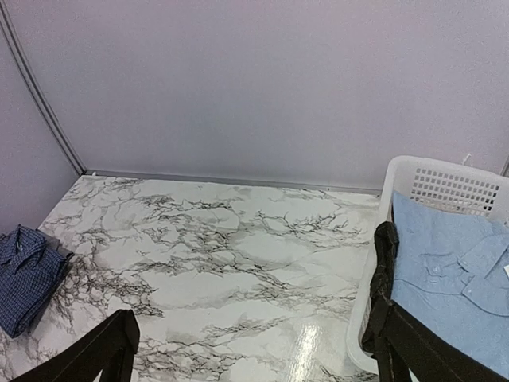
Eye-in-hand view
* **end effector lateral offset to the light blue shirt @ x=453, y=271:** 0.280 meters to the right
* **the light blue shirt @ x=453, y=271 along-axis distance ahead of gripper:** 0.148 meters
